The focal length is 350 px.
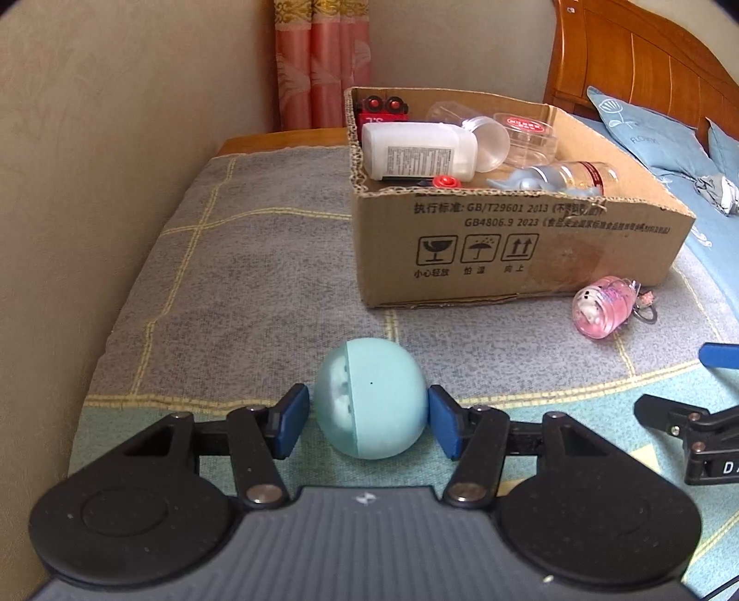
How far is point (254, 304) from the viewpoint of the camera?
0.20 meters

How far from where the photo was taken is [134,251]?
0.23 metres

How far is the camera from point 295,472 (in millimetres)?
141

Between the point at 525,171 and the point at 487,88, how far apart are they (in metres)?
1.26

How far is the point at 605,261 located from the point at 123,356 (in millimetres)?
315

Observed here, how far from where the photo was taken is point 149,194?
0.25 meters

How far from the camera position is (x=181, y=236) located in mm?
249

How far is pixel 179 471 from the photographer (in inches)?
2.40

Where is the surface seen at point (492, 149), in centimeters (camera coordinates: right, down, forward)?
(11.8, -14.9, 27.8)

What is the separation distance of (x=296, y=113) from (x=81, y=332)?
0.59m

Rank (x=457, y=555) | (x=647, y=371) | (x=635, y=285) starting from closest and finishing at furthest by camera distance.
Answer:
1. (x=457, y=555)
2. (x=647, y=371)
3. (x=635, y=285)

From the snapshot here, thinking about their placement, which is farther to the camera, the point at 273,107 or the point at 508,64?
the point at 508,64

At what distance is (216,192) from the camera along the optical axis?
288 millimetres

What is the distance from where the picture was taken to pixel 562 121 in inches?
12.21

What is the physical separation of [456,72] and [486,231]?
1284 millimetres

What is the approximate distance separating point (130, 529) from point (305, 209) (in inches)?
9.81

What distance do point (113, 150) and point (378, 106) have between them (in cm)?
24.3

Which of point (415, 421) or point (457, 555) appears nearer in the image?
point (457, 555)

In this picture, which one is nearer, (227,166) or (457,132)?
(457,132)

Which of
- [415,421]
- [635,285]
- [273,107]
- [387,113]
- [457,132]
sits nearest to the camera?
[415,421]

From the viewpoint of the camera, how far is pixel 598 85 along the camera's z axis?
0.86 m

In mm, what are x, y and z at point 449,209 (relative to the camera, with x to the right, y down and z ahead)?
(39, -46, 151)

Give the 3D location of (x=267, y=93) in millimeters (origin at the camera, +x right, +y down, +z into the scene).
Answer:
(-195, -435, 572)
